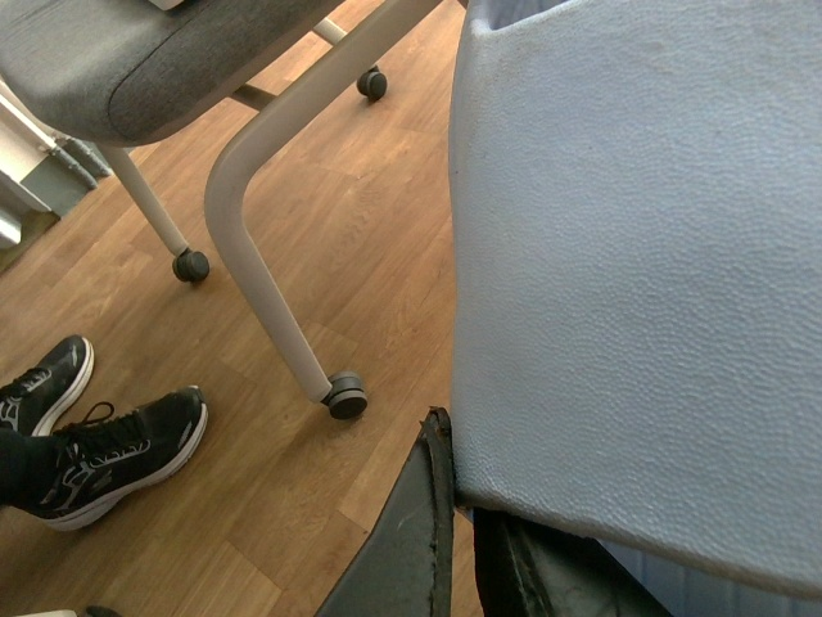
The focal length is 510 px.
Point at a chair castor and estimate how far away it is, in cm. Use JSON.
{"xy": [344, 397], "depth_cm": 64.9}
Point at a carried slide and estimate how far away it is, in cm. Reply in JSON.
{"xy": [642, 257], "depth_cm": 6.0}
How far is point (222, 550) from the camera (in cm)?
66.1
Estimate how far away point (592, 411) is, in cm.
6.2
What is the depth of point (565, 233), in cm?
6.6
